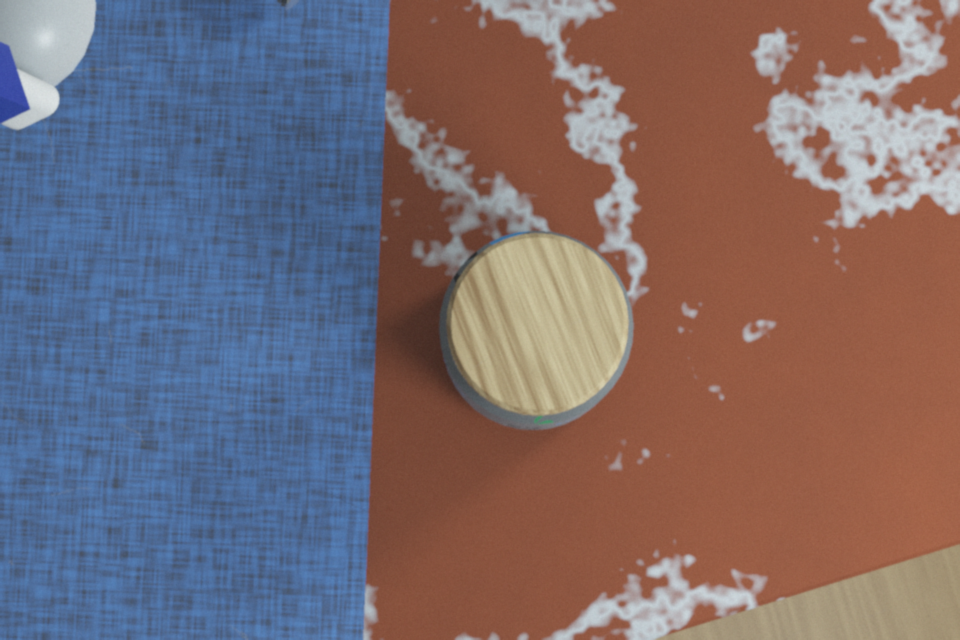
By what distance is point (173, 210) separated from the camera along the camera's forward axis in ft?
3.464

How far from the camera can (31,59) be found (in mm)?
710

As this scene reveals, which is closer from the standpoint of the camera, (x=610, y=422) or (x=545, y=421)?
(x=545, y=421)

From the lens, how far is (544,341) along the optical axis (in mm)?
954

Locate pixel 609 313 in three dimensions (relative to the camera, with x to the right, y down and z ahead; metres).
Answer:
(0.052, -0.003, 0.955)

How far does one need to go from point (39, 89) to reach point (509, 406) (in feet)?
0.996

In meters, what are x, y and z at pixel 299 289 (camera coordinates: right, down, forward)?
(-0.080, -0.014, 1.053)

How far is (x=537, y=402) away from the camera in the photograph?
952 millimetres

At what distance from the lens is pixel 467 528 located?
1045 mm

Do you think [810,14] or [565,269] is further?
[810,14]

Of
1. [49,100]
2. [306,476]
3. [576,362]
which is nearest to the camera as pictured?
[49,100]

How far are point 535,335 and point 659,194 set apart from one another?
133 millimetres

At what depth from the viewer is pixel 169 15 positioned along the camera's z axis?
3.487ft

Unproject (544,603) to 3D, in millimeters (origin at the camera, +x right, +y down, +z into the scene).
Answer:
(28, 124, 1043)

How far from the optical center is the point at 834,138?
41.70 inches

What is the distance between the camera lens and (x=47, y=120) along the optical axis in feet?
3.475

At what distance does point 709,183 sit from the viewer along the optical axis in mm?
1058

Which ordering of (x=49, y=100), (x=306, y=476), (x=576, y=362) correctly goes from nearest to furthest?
(x=49, y=100) < (x=576, y=362) < (x=306, y=476)

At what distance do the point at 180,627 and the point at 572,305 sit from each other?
0.235 m

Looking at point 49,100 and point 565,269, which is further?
point 565,269

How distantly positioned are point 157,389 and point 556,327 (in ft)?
0.654

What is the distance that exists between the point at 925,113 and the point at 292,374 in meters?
0.304

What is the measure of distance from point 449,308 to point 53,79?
0.270m
